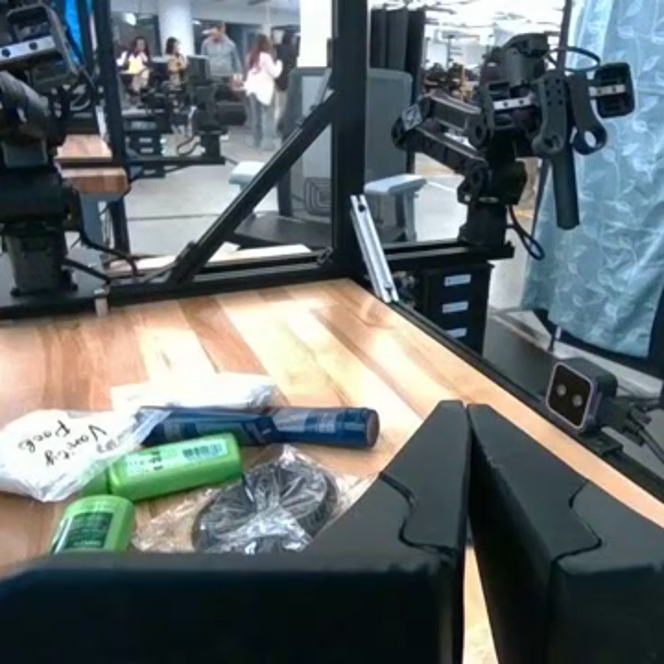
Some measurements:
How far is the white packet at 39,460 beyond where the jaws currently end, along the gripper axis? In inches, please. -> 9.1 in in the pointing direction.
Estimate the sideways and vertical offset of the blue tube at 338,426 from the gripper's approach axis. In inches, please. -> Move the gripper 2.5 in left and 6.2 in down.
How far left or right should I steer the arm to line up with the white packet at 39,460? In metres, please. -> I'd say 0.248 m left.
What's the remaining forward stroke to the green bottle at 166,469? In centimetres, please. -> Approx. 23.2 cm.
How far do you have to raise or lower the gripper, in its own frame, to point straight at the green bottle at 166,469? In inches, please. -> Move the gripper 6.1 in down.
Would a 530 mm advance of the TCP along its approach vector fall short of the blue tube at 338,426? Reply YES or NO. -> NO.
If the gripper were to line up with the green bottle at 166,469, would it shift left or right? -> It's left for the green bottle at 166,469.
